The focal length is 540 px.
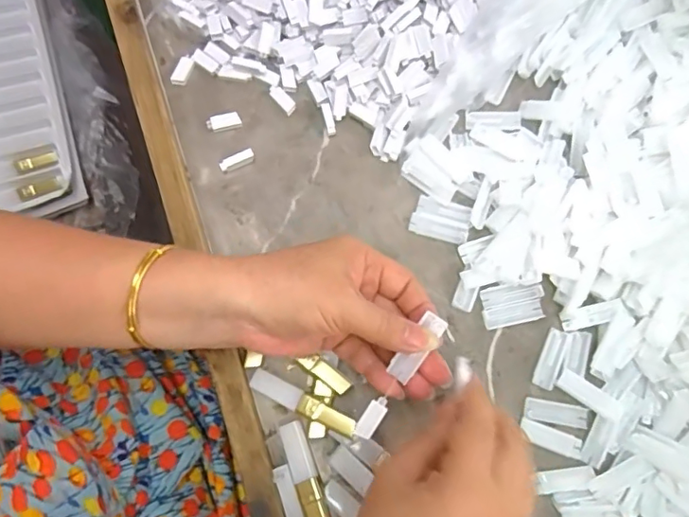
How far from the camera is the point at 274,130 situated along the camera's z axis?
41.3cm

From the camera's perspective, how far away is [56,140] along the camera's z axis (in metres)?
0.571

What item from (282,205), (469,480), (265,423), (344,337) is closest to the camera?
(469,480)

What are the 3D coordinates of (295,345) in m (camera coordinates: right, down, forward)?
(-0.027, 0.049, 0.305)

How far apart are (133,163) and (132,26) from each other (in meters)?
0.227

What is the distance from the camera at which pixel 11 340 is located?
0.985 ft

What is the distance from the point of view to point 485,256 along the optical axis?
0.379 m

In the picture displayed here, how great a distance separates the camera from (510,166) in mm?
395

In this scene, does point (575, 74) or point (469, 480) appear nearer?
point (469, 480)

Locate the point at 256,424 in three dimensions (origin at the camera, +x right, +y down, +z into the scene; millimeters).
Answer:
(-55, 102, 336)

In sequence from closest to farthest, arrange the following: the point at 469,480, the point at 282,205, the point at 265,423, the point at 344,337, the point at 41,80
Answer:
the point at 469,480 → the point at 344,337 → the point at 265,423 → the point at 282,205 → the point at 41,80

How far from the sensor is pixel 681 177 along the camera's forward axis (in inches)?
14.57

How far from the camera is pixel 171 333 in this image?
294 millimetres

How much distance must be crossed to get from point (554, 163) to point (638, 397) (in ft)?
0.556

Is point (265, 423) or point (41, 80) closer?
point (265, 423)

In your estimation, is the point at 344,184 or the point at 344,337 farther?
the point at 344,184

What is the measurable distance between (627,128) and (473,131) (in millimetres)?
112

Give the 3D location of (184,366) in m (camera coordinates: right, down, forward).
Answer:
(-0.132, 0.089, 0.447)

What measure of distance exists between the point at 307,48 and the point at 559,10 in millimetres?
179

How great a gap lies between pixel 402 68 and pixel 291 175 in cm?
11.3

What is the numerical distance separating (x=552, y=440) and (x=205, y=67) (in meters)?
0.367

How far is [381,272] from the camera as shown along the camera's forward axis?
0.316m

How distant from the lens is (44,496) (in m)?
0.262
